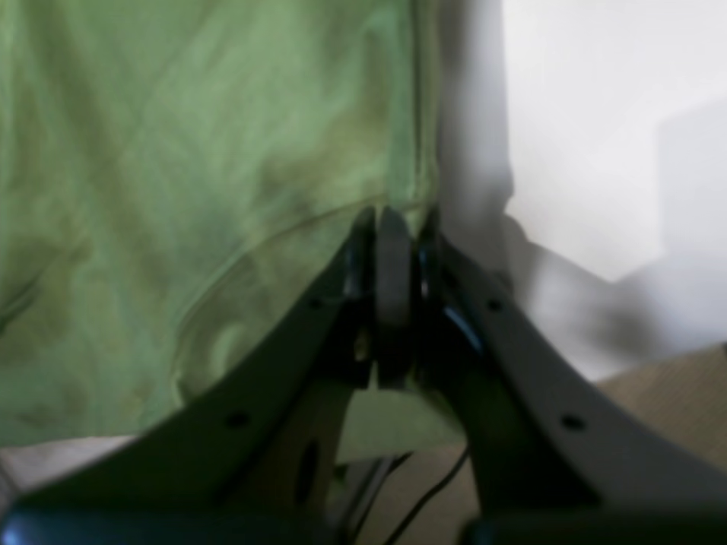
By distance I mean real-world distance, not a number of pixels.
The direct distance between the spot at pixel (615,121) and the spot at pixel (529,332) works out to 2.1 in.
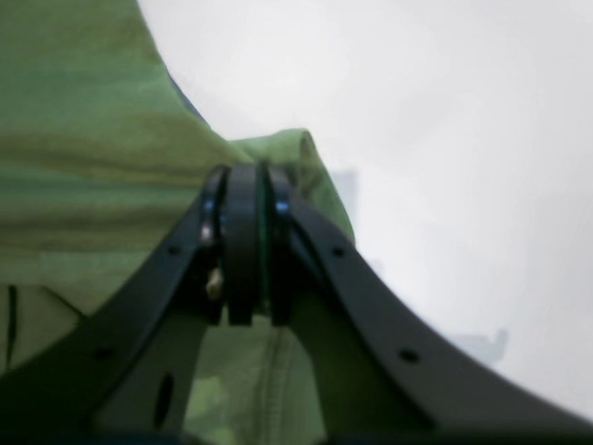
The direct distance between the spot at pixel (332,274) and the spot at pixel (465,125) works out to 4.0 in.
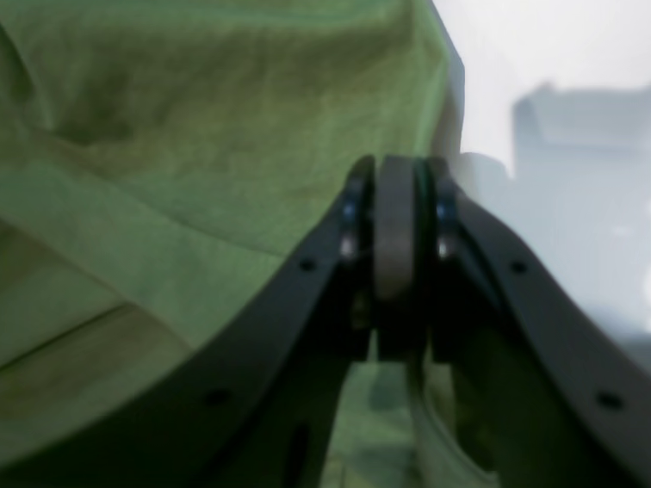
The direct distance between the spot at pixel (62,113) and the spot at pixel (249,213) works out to 2.9 in.
